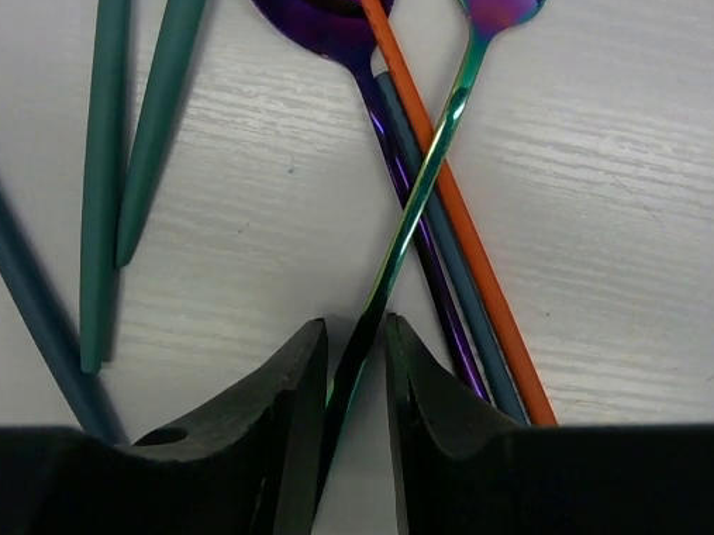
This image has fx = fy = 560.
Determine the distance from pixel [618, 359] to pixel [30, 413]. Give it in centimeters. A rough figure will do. 16
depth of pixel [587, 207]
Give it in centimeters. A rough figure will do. 14
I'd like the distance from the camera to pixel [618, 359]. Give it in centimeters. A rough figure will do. 15
